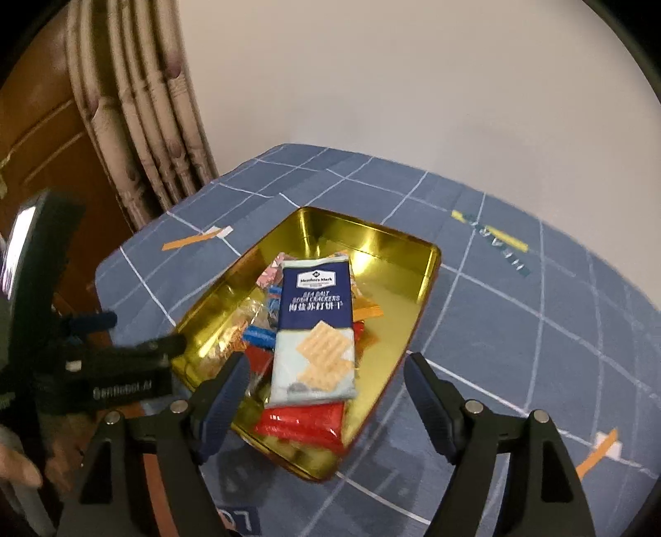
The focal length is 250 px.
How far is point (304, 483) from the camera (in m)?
0.151
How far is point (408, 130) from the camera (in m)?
0.415
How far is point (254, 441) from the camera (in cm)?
13.5
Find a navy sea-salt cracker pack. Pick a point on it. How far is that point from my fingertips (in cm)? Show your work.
Where the fingertips would meet: pixel (328, 355), depth: about 12.9 cm
Navy sea-salt cracker pack: pixel (313, 362), depth: about 15.7 cm
Ahead = object depth - fingertip depth = 15.7 - 12.9 = 2.8 cm
Right of the fingertips: about -0.9 cm
Down from the fingertips: about 1.2 cm
Distance = sqrt(ahead^2 + right^2 + down^2) = sqrt(2.8^2 + (-0.9)^2 + 1.2^2) = 3.2 cm
